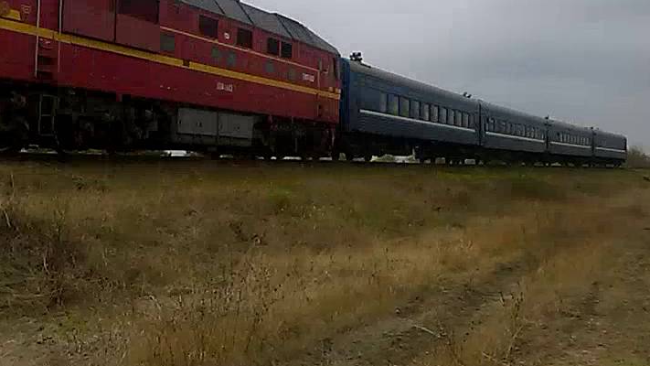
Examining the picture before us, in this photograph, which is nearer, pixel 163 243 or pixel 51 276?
pixel 51 276

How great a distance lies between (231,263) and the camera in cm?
931

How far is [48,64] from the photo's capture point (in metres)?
11.7

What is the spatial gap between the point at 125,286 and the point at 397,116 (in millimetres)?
21624

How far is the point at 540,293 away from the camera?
941 cm

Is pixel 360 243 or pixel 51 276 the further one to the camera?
pixel 360 243

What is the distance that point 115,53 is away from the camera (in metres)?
13.2

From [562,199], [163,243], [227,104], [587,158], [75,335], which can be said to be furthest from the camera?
[587,158]

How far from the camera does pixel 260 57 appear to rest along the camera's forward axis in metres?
18.8

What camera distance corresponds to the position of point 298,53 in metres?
21.1

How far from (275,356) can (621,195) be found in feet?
97.4

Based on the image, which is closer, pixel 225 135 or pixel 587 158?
pixel 225 135

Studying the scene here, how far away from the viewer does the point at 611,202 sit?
2715cm

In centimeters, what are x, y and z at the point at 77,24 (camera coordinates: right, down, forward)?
(-450, -288, 1224)

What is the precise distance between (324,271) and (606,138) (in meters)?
60.6

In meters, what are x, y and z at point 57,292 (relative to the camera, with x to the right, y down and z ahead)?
(-2.79, 1.13, 7.18)

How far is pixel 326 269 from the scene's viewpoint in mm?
9680

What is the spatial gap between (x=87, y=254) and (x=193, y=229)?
2.22 m

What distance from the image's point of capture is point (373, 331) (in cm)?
722

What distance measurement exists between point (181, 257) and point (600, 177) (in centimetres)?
3689

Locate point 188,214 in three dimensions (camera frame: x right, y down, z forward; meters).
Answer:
(-2.12, 0.48, 10.71)

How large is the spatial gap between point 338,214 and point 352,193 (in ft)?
6.68

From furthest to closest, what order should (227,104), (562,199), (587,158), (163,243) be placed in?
(587,158) > (562,199) > (227,104) > (163,243)
